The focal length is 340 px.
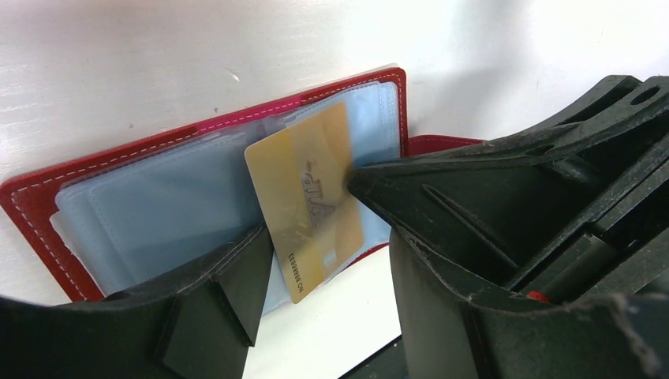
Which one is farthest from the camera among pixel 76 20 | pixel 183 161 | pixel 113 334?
pixel 183 161

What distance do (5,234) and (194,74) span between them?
0.075 metres

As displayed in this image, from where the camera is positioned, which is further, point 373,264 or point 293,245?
point 373,264

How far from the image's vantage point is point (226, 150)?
4.96 inches

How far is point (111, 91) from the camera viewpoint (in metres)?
0.105

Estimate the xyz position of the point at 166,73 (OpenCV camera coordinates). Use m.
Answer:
(-0.057, -0.039, 0.112)

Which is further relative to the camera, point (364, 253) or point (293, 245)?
point (364, 253)

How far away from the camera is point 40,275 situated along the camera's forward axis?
112mm

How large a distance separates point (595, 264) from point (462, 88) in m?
0.125

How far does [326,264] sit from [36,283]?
11.5 cm

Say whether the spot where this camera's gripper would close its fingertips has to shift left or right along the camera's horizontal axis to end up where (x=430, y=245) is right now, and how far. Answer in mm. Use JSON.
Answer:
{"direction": "right", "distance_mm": 45}

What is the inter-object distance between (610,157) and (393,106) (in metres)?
0.090

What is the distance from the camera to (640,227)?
4.44 inches

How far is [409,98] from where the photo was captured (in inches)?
7.16

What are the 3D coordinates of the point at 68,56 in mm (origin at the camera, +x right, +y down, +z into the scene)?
(-77, -39, 96)

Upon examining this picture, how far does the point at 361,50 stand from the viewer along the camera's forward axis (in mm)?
153

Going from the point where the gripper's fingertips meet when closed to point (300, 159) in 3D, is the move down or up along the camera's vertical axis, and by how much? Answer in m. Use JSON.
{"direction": "up", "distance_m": 0.031}

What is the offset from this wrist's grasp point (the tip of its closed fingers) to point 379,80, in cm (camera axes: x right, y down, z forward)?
(2.4, -7.1, 1.4)

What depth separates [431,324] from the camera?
76 mm

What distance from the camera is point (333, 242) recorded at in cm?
17.6

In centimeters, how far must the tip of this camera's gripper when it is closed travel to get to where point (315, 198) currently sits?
1.8

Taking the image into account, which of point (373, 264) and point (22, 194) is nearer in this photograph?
point (22, 194)

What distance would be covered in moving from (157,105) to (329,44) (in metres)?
0.071

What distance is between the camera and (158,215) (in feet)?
0.400

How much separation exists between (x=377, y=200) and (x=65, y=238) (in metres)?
0.117

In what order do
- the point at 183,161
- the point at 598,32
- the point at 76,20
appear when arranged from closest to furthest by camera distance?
the point at 76,20
the point at 183,161
the point at 598,32

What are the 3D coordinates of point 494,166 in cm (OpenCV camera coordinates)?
(5.9, -1.0, 12.9)
